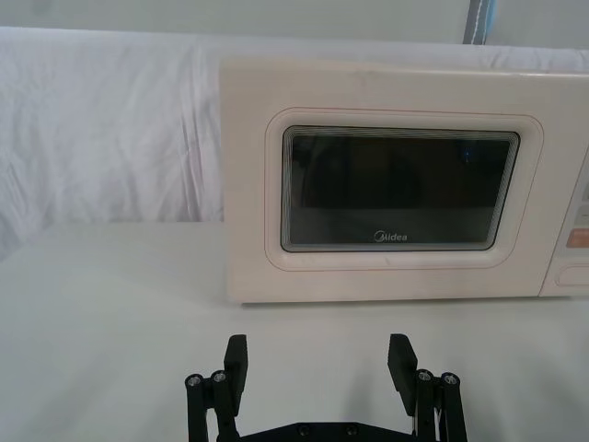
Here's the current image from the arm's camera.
### Hey, which is nearer the camera, the point at (x=381, y=417) or the point at (x=176, y=248)?
the point at (x=381, y=417)

### Estimate the distance between the camera and the point at (x=441, y=327). Roughly is fine.
~375 mm

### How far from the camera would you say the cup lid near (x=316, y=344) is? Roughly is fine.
not found

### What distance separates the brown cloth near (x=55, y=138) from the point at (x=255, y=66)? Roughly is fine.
not in this picture

### How distant is the point at (x=475, y=236) from the microwave door near (x=398, y=190)? Roughly is fine.
~104 mm

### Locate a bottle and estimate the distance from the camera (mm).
not in view

